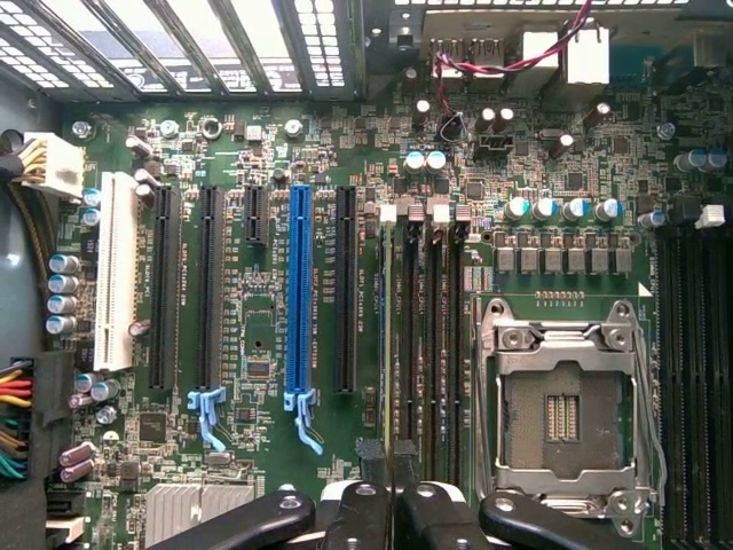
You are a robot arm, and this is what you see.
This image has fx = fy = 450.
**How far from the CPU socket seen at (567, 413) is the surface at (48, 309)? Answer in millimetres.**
roughly 238 mm

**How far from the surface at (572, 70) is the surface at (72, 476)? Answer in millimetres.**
roughly 269 mm

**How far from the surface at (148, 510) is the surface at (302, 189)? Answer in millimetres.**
roughly 154 mm

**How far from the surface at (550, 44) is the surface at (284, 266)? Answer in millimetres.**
roughly 145 mm

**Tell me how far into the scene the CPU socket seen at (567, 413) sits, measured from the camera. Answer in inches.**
roughly 7.8 in

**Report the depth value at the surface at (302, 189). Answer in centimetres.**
roughly 19.9 cm

